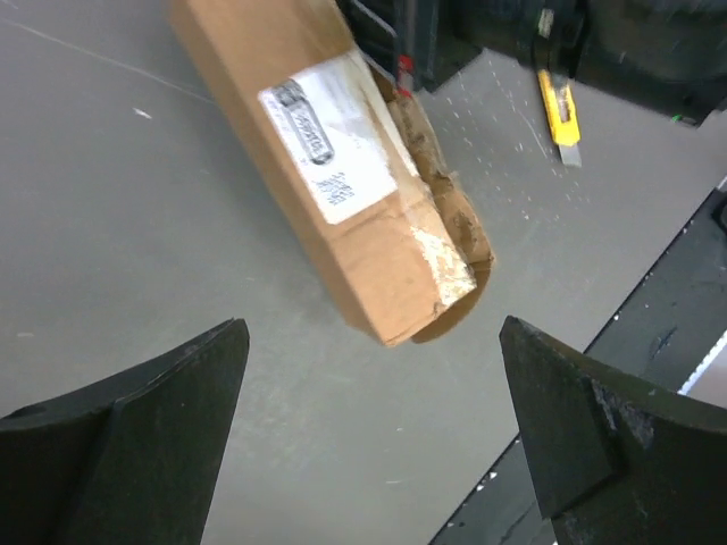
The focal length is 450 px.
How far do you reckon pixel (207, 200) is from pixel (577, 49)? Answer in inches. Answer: 9.6 in
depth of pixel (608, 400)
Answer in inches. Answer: 3.2 in
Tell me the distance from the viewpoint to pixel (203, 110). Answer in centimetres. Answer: 29.7 cm
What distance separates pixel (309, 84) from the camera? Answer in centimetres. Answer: 22.9 cm
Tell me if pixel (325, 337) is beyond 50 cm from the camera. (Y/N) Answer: N
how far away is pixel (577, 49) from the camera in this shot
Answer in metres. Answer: 0.158 m
